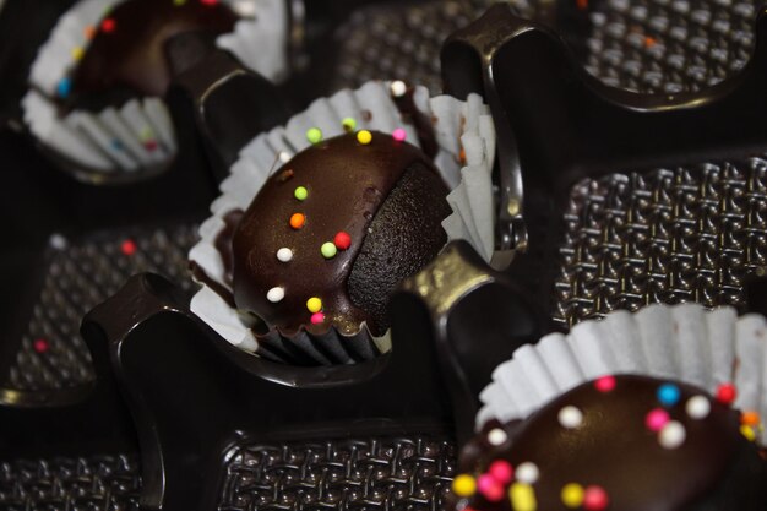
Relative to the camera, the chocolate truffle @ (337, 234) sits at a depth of 23.6cm.
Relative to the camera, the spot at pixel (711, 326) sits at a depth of 21.2cm.
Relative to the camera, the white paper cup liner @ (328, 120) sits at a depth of 25.8cm.
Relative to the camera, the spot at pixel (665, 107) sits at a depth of 24.4cm.
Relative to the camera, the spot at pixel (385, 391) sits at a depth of 23.2cm.
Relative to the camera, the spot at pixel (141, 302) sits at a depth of 23.1cm.
